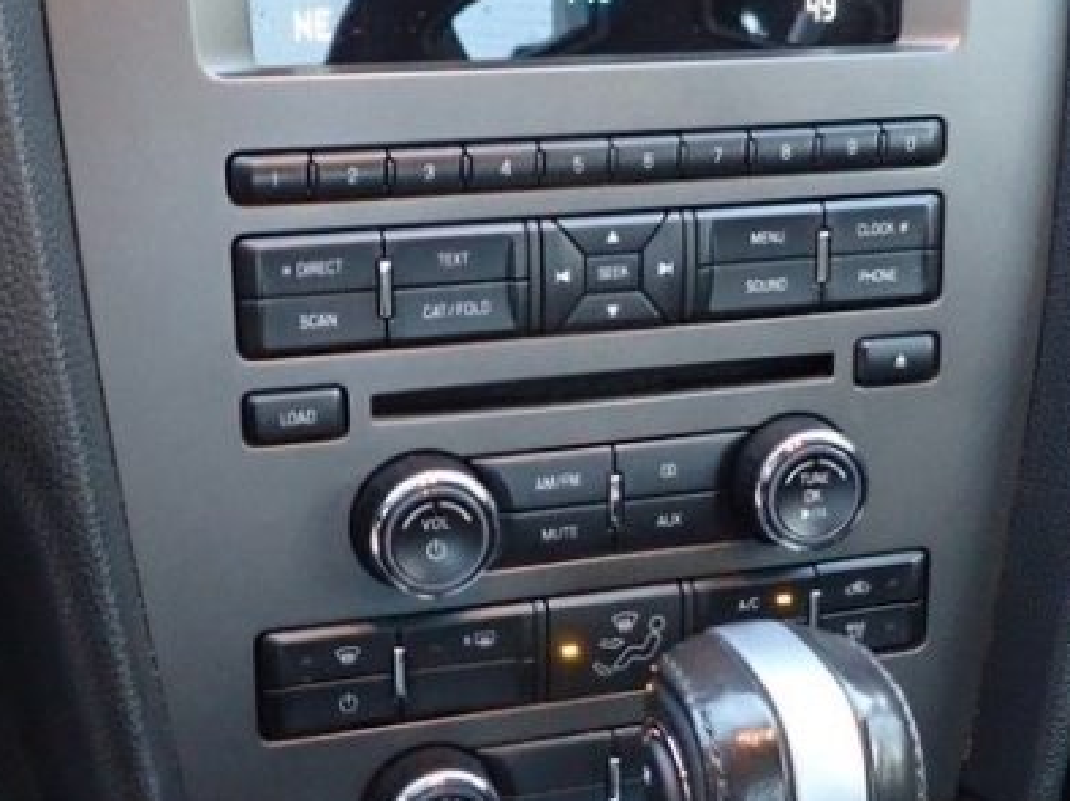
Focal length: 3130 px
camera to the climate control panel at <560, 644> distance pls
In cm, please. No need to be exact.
83 centimeters
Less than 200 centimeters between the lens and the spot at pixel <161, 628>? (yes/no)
yes
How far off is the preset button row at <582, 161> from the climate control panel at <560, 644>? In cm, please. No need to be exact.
13 centimeters
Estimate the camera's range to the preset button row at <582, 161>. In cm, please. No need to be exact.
78 centimeters
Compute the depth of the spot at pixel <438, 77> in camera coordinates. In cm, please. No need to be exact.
77 centimeters
